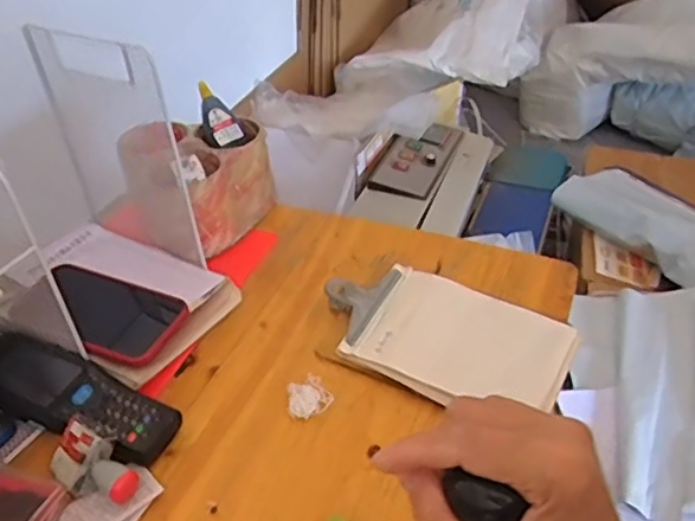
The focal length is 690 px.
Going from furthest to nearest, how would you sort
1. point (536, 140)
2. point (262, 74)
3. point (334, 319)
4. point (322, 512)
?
point (536, 140)
point (262, 74)
point (334, 319)
point (322, 512)

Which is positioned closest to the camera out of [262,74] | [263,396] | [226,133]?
[263,396]

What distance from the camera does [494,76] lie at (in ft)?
5.107

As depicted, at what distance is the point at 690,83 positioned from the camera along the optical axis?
1.603 meters

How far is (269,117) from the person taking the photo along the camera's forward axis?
1463 millimetres

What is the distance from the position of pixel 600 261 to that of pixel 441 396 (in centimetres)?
68.0

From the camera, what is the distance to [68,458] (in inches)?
21.13

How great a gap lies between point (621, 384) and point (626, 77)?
1.054 meters

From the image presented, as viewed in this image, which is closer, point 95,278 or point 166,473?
point 166,473

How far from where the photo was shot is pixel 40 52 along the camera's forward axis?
2.125ft

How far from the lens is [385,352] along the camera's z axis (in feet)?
2.011

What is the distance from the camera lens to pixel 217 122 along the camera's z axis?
2.560ft

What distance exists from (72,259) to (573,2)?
1764mm

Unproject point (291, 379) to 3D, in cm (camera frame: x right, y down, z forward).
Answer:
(-4.9, 10.4, 61.1)

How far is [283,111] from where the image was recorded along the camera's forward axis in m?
1.481

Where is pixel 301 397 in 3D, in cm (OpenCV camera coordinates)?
(-3.9, 11.5, 58.8)

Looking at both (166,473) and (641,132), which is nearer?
(166,473)

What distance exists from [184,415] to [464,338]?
253 mm

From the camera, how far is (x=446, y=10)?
170.6cm

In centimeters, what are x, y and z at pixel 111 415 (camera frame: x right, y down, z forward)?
(-18.6, 12.2, 55.7)

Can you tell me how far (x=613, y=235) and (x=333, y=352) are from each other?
2.404ft

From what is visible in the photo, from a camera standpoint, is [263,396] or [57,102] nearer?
[263,396]

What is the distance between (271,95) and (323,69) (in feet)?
0.826
